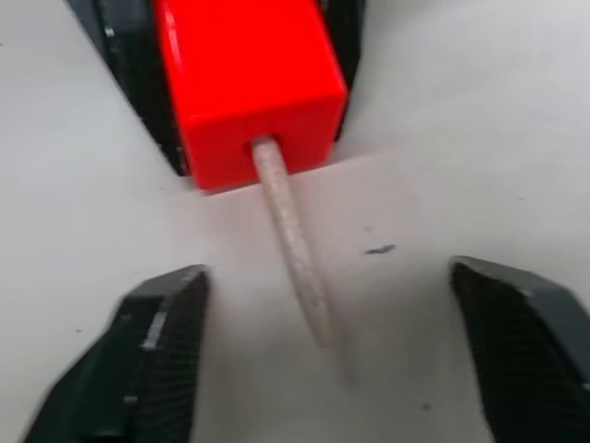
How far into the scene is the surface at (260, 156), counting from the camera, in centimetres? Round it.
9 centimetres from the camera.

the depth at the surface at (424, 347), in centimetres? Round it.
Roughly 10 centimetres from the viewpoint.

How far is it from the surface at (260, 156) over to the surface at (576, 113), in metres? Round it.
About 0.07 metres apart.

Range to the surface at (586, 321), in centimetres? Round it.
That's 7 centimetres.

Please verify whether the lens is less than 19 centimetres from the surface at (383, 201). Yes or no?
yes

